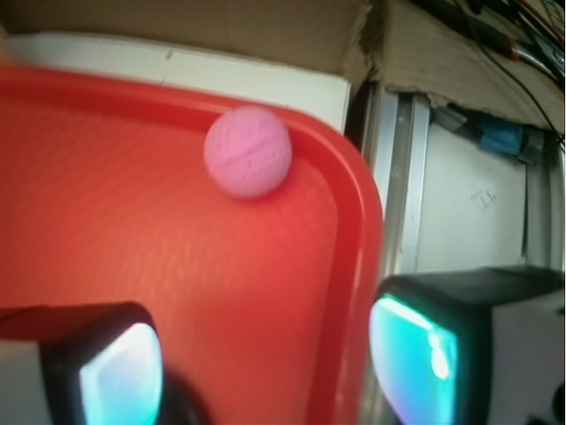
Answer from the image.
**Question:** Given the red tray seen at (177, 266) and the pink dimpled ball seen at (248, 151), return the one farther from the camera.
a. the red tray
b. the pink dimpled ball
**Answer:** a

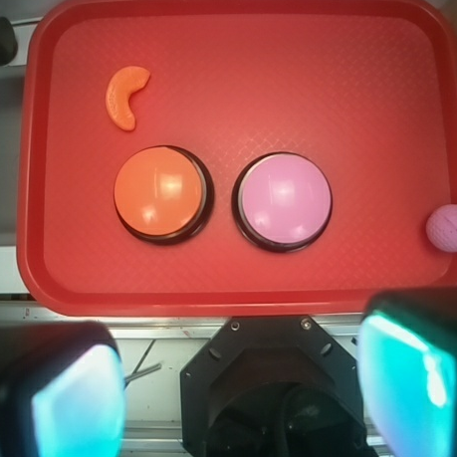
**Question:** Given the pink button seen at (283, 199) and the red tray seen at (260, 42), return the one farther from the camera.
a. the pink button
b. the red tray
**Answer:** b

